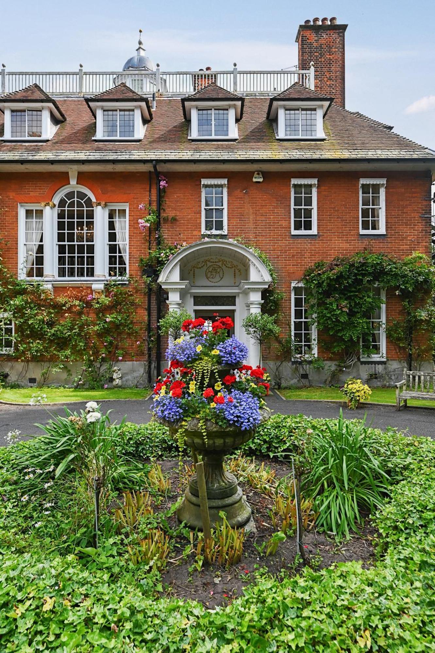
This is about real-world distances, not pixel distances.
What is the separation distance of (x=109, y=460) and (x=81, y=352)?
30.6 ft

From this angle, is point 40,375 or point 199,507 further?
point 40,375

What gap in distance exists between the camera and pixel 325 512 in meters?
3.99

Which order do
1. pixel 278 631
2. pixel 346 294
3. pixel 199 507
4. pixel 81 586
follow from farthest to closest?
pixel 346 294 → pixel 199 507 → pixel 81 586 → pixel 278 631

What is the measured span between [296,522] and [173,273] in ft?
29.9

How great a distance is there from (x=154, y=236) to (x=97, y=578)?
11.7m

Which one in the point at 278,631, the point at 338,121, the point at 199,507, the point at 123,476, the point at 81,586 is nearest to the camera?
the point at 278,631

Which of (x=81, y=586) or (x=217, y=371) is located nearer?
(x=81, y=586)

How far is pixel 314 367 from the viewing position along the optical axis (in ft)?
42.4

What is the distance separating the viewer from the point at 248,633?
7.06 ft

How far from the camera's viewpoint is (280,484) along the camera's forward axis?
4496mm

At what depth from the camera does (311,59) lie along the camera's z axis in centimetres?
1619

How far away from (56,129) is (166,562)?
15.9m

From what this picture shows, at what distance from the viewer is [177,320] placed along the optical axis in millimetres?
11750

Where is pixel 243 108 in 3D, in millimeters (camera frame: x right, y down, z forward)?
(1032, -8602, 15406)

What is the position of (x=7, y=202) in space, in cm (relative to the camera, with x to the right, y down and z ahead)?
(-721, -426, 1337)

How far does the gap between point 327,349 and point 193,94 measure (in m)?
10.8

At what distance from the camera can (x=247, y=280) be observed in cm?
1312

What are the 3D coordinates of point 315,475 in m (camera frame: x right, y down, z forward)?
(1.10, 1.67, 4.37)

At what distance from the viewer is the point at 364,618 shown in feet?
7.16

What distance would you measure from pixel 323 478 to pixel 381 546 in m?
0.88

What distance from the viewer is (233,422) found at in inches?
145

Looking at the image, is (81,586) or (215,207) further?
(215,207)
